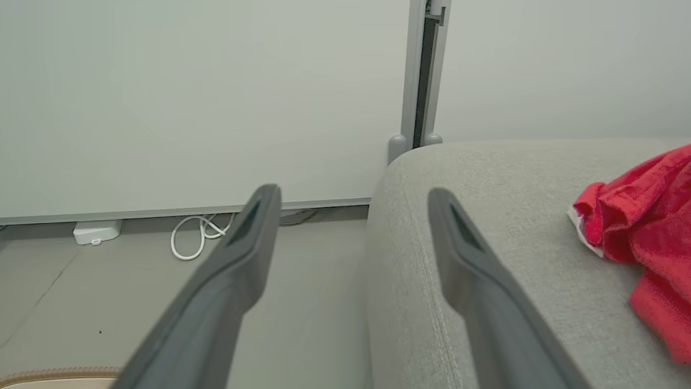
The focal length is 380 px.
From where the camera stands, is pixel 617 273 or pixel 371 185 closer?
pixel 617 273

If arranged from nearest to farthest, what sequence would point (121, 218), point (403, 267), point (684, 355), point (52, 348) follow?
point (684, 355) < point (403, 267) < point (52, 348) < point (121, 218)

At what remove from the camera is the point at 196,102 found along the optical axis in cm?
73.2

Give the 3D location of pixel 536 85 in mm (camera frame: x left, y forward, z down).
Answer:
(-400, 760, -230)

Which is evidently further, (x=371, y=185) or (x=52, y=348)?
(x=371, y=185)

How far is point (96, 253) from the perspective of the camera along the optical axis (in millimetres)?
860

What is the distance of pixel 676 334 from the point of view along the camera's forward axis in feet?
0.72

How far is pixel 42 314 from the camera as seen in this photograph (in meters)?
0.72

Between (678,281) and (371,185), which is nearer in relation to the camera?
(678,281)

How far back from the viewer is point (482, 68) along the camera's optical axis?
28.93 inches

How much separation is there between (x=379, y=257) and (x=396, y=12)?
470mm

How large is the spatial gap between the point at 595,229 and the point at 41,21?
34.30 inches

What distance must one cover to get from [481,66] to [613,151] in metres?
0.34

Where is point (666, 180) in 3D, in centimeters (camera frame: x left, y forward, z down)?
(-23.1, 25.6, -1.0)

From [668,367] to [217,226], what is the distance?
87.5 cm

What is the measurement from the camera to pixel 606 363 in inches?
9.18

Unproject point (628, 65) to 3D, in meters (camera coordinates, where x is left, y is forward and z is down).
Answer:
(-0.597, 0.743, -0.273)

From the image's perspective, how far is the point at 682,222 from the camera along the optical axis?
0.795 ft

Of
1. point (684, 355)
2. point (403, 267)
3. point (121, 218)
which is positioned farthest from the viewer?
point (121, 218)

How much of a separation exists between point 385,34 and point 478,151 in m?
0.33

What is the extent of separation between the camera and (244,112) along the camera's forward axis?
752 mm

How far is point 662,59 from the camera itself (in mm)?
737

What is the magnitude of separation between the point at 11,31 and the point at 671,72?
4.284 ft
